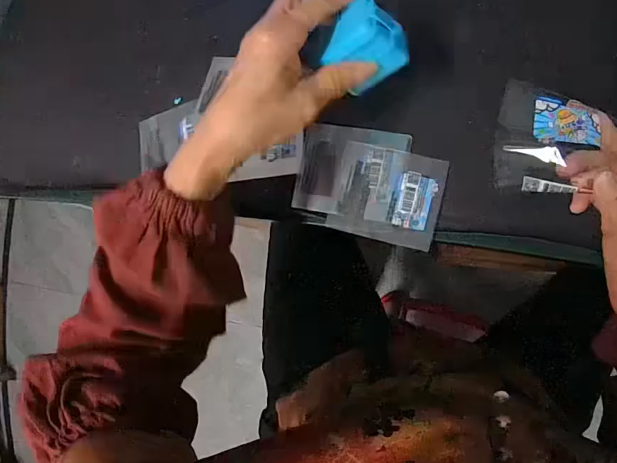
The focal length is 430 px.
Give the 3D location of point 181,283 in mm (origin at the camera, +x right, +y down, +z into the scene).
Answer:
(-78, 30, 255)

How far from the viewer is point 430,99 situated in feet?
1.089

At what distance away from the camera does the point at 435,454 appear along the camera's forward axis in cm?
21.4

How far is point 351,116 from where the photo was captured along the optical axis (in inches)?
13.69

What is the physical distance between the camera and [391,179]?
1.084ft

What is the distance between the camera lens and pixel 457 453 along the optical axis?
213mm

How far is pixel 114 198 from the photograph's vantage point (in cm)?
25.0

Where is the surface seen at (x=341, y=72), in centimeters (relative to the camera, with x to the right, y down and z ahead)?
(1.9, -9.7, 25.2)

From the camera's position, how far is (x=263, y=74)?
0.757 feet

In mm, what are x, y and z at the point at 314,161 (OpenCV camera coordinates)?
(4, -57, 350)

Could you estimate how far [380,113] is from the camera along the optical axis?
0.342m

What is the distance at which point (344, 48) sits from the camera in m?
0.247

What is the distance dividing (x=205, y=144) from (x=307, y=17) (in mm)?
95
